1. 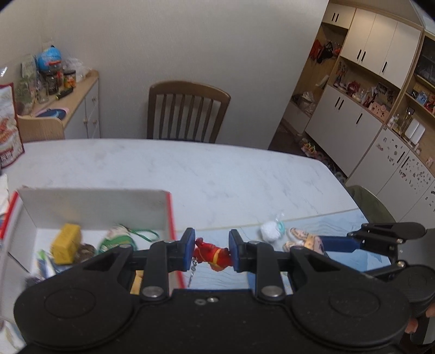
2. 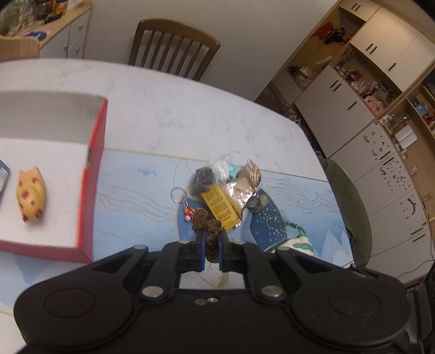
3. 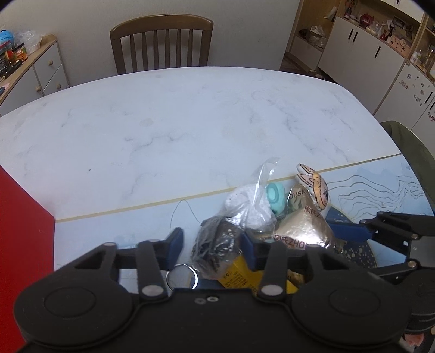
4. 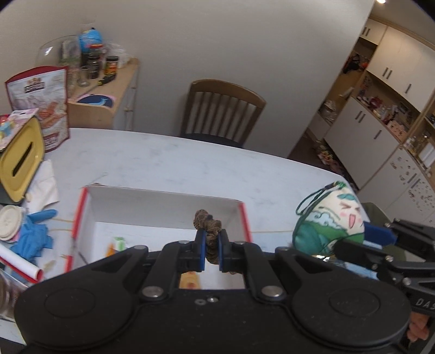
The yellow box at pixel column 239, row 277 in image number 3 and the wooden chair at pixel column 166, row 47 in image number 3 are 0.975 m apart.
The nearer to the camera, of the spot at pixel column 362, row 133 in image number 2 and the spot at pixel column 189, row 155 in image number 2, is the spot at pixel column 189, row 155 in image number 2.
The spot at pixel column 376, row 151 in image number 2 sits 1.517 m from the camera.
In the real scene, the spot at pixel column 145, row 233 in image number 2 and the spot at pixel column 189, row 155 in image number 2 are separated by 0.182 m, point to point.
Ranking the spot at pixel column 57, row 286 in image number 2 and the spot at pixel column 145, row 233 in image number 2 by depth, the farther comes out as the spot at pixel column 145, row 233 in image number 2.
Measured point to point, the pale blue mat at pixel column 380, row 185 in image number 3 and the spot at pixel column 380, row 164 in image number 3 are 0.058 m apart.
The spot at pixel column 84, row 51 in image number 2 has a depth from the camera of 0.800 m.
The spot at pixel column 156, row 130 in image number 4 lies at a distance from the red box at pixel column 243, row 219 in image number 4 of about 1.102 m.
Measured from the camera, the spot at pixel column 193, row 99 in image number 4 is 1.016 m away.
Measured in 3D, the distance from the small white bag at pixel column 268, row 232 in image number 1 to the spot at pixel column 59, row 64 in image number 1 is 1.086 m.
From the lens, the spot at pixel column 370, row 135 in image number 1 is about 1.649 m away.
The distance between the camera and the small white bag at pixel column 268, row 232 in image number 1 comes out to 0.402 m.
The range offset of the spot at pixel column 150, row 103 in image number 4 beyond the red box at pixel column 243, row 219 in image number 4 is 0.764 m.
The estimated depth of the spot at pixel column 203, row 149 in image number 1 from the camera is 0.603 m.
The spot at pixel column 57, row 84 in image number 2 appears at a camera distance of 0.322 m.
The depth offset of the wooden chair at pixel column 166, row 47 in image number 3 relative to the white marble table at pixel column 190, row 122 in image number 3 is 0.486 m.
